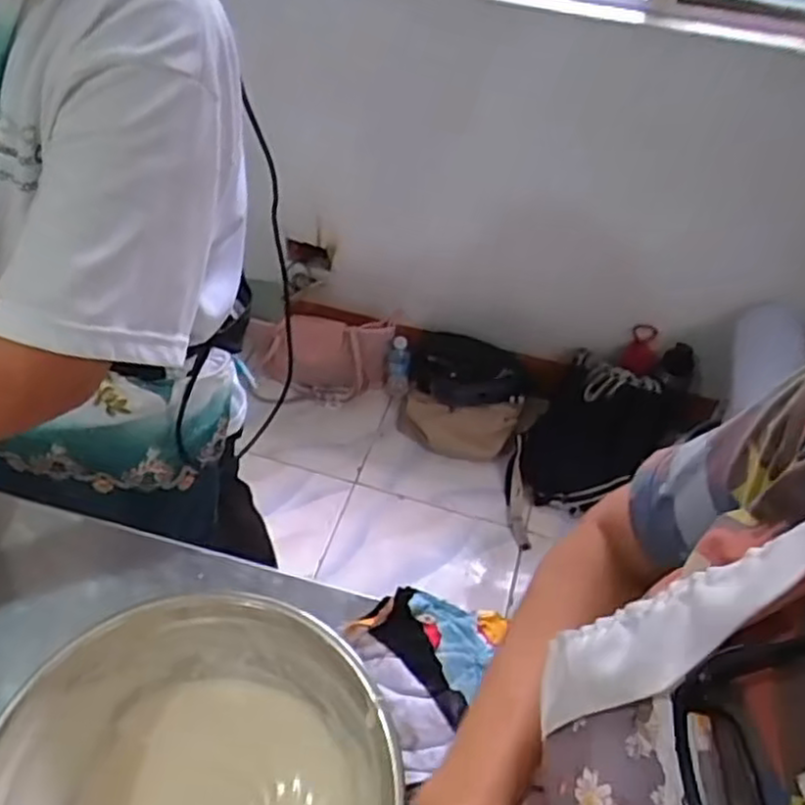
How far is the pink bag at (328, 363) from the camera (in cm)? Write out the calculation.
Endpoints: (243, 354), (385, 364)
True size ≈ 35.2 cm
Apparent size = √((385 - 243)² + (364 - 354)²) = 142 px
Focal length ≈ 700 px
Depth = focal length × true size / apparent size = 700 × 35.2 / 142 = 173.5 cm
